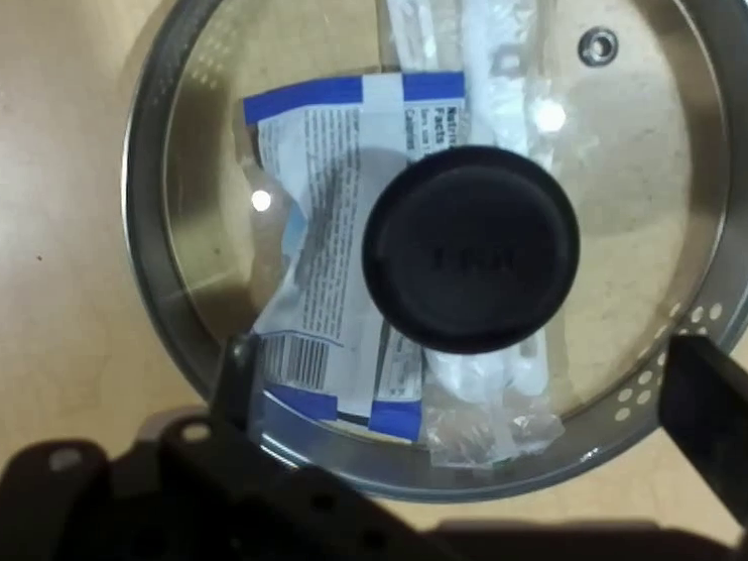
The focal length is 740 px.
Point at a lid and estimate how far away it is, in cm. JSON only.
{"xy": [357, 58], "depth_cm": 25.0}
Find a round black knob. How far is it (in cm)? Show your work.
Location: (473, 226)
Edge pixels: (363, 250), (579, 250)
Apparent size = 579 − 363 = 216 px
Actual size ≈ 5.3 cm
Distance = focal length × actual size / apparent size = 740 × 5.3 / 216 = 18.2 cm
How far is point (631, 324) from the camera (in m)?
0.27
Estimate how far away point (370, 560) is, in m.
0.08
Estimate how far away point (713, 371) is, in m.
0.14
